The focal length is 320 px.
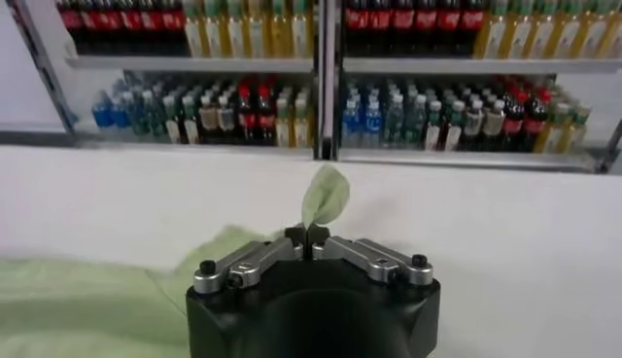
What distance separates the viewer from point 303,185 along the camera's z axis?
1.100 ft

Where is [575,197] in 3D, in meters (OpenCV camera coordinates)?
(0.256, 0.015, 0.313)

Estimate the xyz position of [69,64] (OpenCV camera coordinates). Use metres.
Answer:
(-0.875, -0.421, 1.140)

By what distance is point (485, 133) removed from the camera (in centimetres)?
114.8

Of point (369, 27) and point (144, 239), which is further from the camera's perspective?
point (369, 27)

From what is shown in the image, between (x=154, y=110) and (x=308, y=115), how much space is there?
59.2 centimetres

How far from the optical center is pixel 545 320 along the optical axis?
8.35 inches

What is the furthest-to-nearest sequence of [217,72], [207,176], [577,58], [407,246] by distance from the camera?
[217,72] > [577,58] > [207,176] > [407,246]

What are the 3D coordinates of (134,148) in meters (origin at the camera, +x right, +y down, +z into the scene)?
(-0.692, -0.133, 1.232)

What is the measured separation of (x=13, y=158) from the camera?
1.267ft

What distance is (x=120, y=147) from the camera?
4.106ft

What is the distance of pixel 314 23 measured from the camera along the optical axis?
1.010 metres

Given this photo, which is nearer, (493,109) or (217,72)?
(493,109)

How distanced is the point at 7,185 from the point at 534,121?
4.418 feet

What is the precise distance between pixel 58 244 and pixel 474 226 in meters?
0.359

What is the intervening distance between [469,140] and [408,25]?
1.519 ft

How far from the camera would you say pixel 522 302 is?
0.223 meters

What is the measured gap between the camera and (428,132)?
1.164 meters

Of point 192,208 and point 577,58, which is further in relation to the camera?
point 577,58

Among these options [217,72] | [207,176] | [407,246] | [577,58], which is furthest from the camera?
[217,72]

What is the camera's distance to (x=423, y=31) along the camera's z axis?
102.0 cm

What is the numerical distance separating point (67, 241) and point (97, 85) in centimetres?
128.5

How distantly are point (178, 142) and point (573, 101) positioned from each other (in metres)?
1.452
